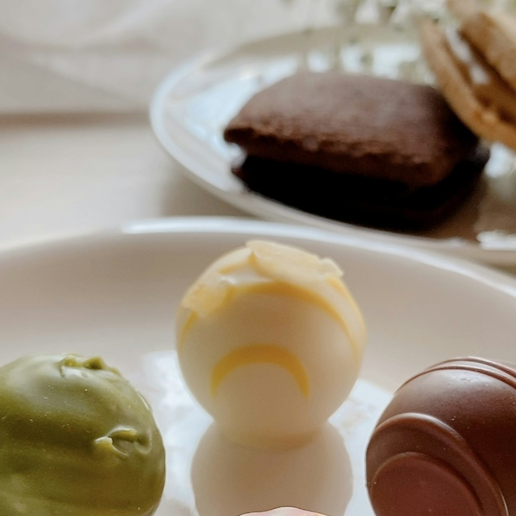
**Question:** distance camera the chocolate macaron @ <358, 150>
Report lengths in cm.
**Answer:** 25.0 cm

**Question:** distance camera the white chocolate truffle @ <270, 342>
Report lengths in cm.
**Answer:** 19.7 cm

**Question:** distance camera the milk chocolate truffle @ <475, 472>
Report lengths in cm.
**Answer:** 17.1 cm

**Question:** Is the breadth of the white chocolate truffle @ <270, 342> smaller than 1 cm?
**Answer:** no

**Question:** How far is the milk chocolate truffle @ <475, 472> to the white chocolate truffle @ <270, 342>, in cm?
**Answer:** 3.9 cm

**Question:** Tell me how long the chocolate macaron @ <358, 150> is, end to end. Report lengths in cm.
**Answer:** 4.5 cm

